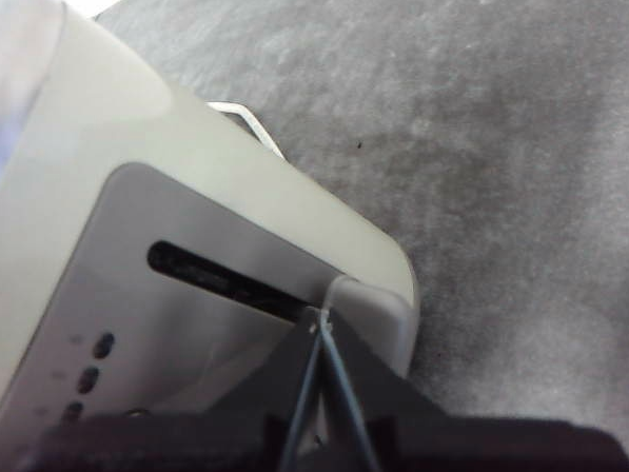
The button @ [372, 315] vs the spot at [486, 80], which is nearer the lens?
It's the button @ [372, 315].
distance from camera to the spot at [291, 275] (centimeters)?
Maybe 13.7 cm.
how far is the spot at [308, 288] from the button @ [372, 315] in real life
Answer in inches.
1.2 in
